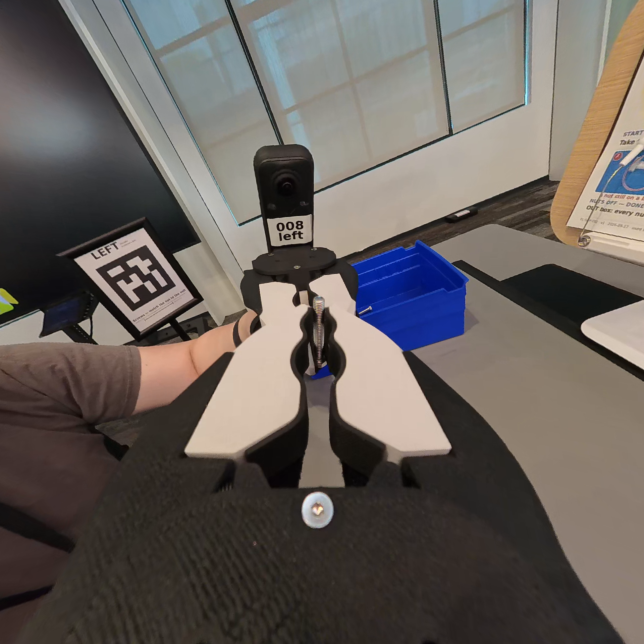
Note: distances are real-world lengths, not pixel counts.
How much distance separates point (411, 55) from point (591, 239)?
2.969m

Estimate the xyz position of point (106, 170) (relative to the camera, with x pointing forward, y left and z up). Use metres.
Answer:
(1.159, 0.926, 0.648)

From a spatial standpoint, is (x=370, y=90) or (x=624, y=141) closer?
(x=624, y=141)

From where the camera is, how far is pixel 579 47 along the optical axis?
2136 millimetres

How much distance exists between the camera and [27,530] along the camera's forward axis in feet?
0.953

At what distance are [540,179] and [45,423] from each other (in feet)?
13.077

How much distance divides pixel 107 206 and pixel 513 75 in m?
3.368

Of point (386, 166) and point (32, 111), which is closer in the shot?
point (32, 111)

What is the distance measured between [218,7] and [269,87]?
56.3cm

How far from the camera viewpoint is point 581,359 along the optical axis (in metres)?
0.333

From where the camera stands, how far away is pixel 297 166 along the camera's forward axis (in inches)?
7.80

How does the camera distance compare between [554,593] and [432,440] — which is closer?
[554,593]

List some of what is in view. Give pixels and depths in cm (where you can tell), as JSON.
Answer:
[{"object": "blue bin", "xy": [411, 300]}, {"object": "white tray", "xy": [620, 334], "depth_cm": 33.6}, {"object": "loose bolt", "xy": [365, 309]}]

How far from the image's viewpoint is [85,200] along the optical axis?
1.200 metres

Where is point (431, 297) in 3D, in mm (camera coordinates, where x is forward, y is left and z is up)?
(383, -155, 35)

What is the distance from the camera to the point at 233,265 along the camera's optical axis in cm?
272.2

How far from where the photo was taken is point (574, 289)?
1.405ft

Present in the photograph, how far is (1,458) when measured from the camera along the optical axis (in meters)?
0.298
